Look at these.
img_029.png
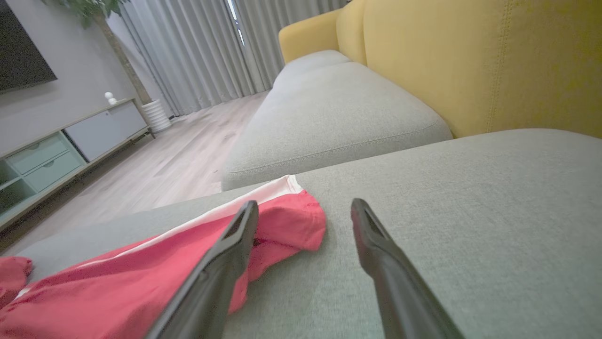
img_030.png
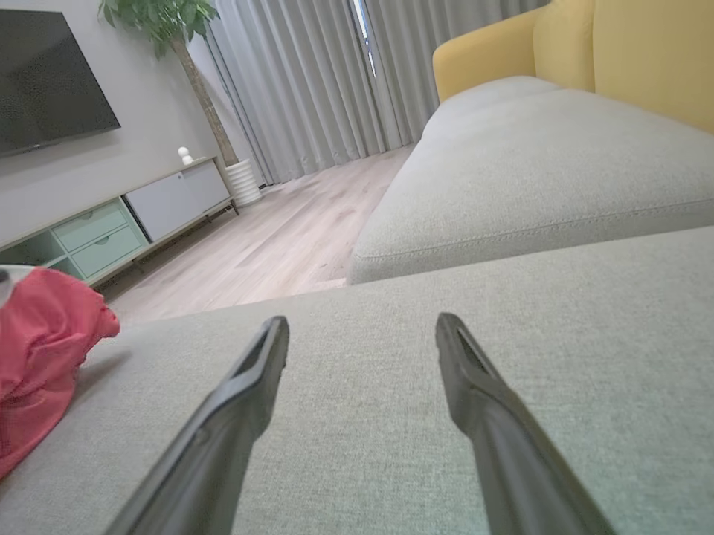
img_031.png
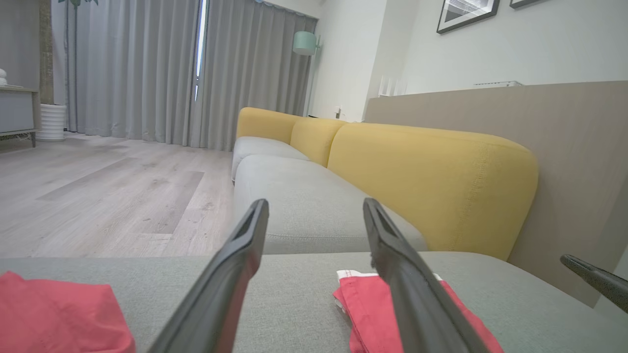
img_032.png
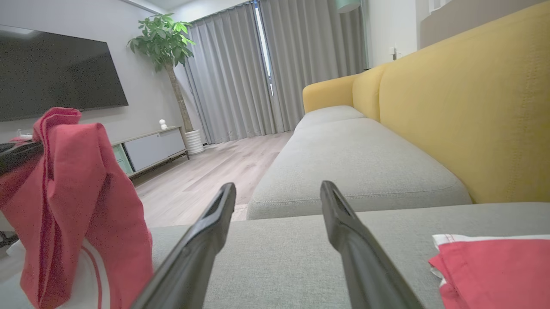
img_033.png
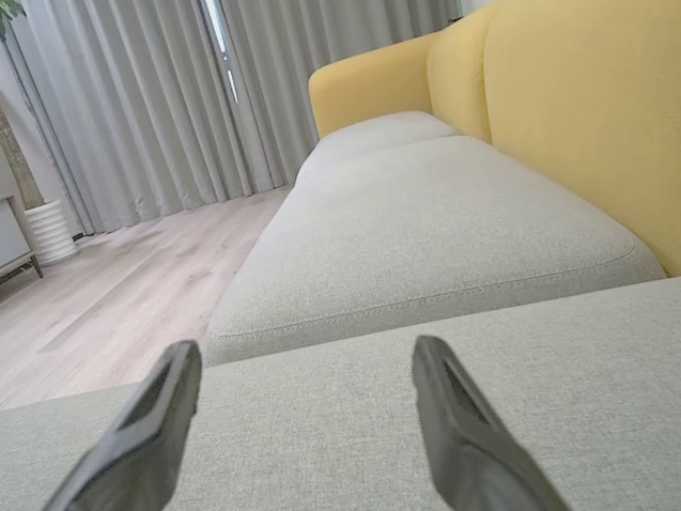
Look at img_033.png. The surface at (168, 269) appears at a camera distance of 233.6 cm.
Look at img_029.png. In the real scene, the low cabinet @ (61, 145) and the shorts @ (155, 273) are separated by 233.1 cm, point to point.
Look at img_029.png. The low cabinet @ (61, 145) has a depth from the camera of 171.8 cm.
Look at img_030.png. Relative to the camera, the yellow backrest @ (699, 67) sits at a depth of 59.7 cm.
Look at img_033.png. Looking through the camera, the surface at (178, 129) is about 364.2 cm away.
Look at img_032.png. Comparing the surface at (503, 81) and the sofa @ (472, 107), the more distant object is the sofa @ (472, 107).
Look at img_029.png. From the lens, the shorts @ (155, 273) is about 20.8 cm away.
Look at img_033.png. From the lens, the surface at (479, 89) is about 158.8 cm away.
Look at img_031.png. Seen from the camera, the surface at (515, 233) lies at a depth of 77.4 cm.
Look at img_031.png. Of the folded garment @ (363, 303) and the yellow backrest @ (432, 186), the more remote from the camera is the yellow backrest.
